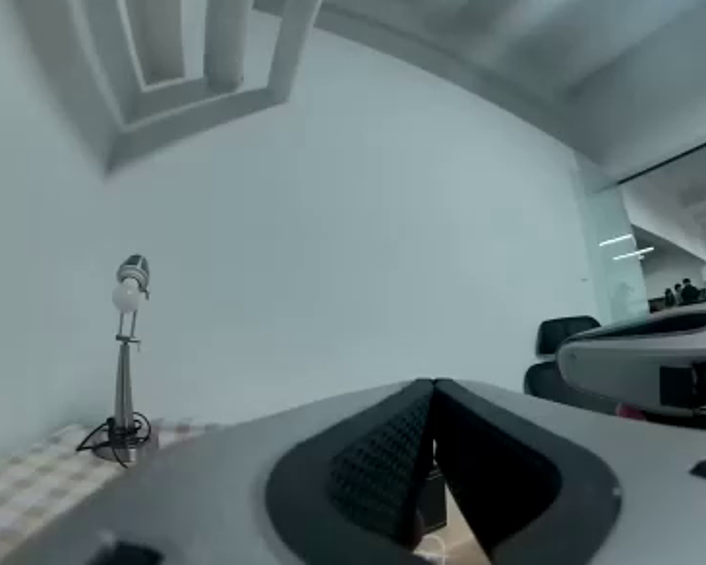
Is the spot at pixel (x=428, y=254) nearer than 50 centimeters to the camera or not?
no
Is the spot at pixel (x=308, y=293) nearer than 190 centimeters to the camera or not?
yes
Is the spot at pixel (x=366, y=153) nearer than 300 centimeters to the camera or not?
yes
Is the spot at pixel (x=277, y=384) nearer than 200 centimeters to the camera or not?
yes
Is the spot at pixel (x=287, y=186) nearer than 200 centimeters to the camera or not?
yes
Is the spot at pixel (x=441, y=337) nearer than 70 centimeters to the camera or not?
no
